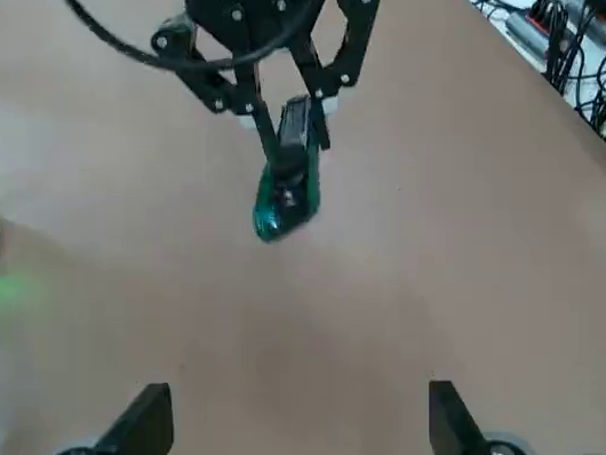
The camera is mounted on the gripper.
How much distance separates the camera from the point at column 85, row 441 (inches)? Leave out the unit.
24.3
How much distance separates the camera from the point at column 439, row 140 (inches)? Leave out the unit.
26.8
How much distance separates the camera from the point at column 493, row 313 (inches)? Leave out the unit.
22.2
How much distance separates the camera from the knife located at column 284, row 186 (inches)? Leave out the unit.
10.5
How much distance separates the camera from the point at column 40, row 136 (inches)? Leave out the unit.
34.5
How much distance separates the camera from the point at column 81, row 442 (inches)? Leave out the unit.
24.4
